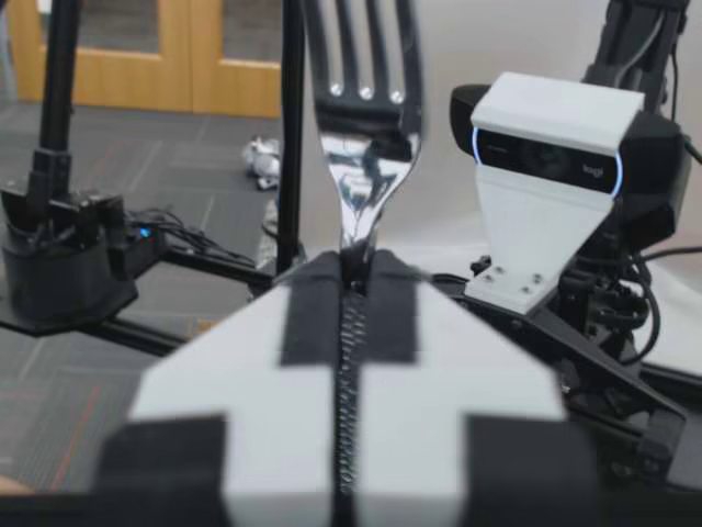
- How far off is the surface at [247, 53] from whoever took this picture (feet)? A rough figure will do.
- roughly 13 ft
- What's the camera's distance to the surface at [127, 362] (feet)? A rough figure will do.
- roughly 6 ft
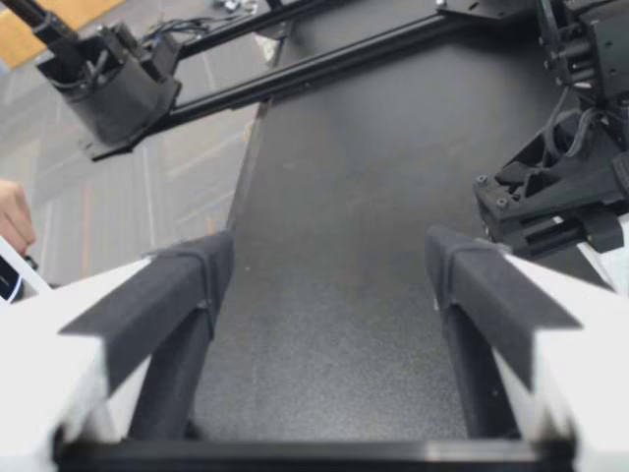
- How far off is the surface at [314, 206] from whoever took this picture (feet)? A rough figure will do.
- roughly 2 ft
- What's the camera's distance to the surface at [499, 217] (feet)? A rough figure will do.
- roughly 1 ft
